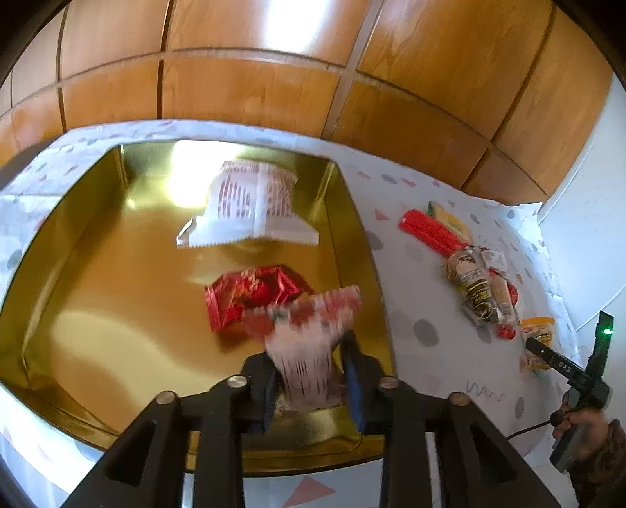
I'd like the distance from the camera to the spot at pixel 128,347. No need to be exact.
Around 13 cm.
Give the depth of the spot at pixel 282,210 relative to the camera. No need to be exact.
Roughly 18 cm from the viewpoint.
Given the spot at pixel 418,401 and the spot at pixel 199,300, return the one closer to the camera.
The spot at pixel 418,401 is closest.
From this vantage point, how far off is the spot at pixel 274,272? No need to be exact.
I'd say 16 cm.
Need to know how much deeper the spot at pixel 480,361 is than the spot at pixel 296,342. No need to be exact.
Around 11 cm, I think.
